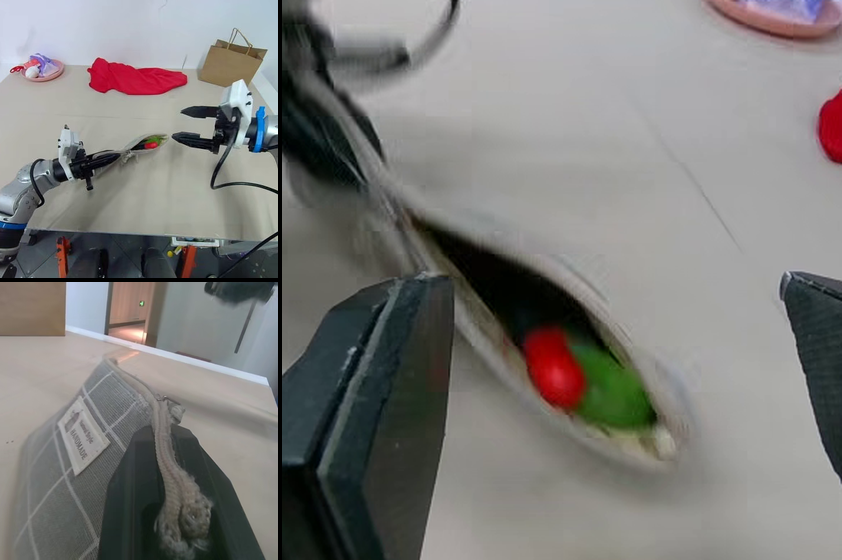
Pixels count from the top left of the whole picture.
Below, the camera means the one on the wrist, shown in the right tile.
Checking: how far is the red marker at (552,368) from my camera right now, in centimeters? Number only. 23.8
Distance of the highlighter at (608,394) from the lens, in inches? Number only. 9.3
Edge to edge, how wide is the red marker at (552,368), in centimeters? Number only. 2.0
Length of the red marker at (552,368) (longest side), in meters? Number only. 0.039
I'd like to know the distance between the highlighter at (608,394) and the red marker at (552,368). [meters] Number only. 0.026
